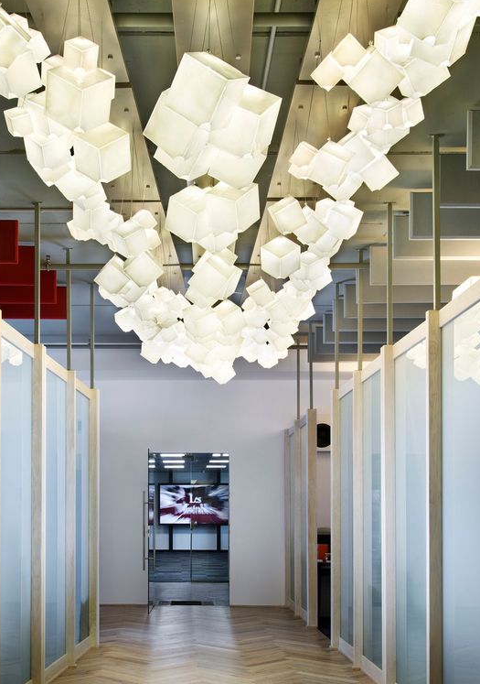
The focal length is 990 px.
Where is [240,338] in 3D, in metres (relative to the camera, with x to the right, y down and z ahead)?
(0.01, -0.03, 7.56)

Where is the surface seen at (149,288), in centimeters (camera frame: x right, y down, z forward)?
(-54, -32, 593)

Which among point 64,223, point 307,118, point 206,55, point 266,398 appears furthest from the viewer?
point 266,398

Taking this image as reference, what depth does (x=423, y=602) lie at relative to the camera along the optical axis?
6870 mm

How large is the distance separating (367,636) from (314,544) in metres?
3.94

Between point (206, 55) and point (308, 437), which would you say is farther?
point (308, 437)

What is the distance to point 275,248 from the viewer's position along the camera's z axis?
5133 millimetres

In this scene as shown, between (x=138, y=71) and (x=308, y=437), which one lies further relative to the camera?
(x=308, y=437)

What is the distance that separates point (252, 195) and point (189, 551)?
44.9 feet

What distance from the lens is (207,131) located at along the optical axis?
2878 millimetres

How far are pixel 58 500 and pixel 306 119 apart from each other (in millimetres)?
4743

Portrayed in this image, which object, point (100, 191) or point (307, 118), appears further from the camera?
point (307, 118)

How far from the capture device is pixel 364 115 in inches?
143

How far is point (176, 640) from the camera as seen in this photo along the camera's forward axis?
37.0 feet

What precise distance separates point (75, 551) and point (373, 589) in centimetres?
306

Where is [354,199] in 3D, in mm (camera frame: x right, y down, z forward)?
(992, -1238, 8744)

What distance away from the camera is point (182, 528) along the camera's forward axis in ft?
54.7

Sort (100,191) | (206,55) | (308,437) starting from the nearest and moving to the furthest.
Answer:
1. (206,55)
2. (100,191)
3. (308,437)

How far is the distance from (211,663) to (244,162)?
24.9 ft

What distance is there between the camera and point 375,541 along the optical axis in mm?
8751

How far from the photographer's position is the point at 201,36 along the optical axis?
445cm

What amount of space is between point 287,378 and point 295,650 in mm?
6441

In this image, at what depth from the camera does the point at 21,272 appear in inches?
386
